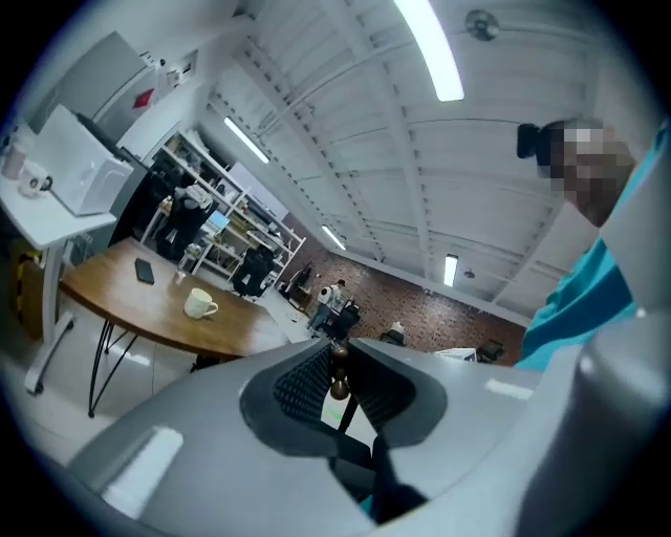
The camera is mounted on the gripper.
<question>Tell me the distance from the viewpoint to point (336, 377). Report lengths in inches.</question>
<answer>About 3.6 inches</answer>
